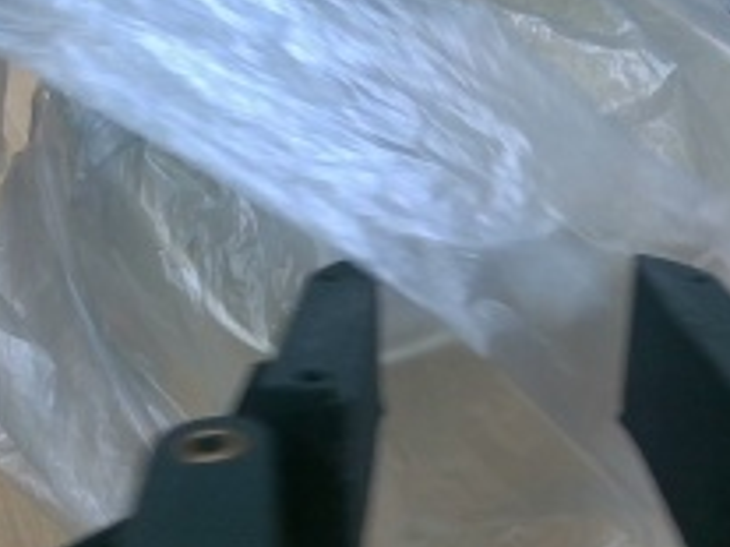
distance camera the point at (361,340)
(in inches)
3.2in
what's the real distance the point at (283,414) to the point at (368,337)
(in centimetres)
1.5cm
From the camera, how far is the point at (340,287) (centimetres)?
9.4cm
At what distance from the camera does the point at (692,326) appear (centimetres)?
7.8cm
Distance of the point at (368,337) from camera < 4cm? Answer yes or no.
no
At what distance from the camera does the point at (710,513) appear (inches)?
2.9in
